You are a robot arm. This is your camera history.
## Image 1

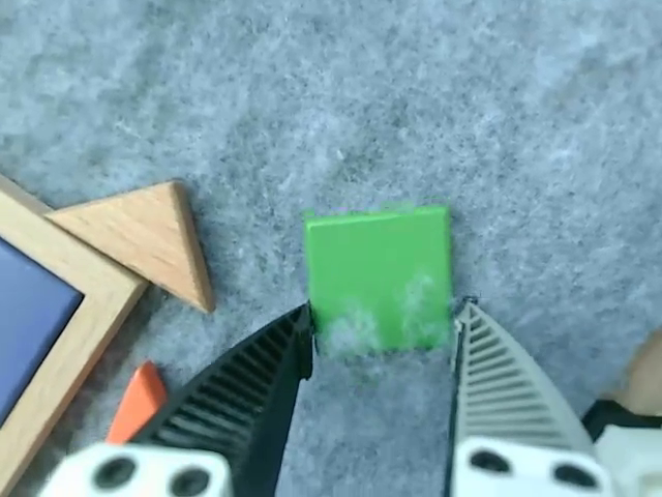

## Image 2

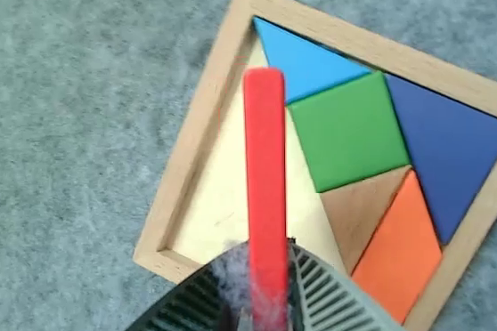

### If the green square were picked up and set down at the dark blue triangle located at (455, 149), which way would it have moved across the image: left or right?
Right

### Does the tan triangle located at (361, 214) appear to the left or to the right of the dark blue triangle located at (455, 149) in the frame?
Left

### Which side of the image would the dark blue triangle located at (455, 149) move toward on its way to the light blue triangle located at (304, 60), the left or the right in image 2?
Left

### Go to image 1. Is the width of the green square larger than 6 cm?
No

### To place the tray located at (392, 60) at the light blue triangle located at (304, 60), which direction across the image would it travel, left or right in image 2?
Left

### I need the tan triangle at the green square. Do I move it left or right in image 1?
Right

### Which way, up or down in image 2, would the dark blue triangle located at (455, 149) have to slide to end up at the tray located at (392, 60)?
Up

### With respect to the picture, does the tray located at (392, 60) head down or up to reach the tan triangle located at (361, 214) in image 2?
Down

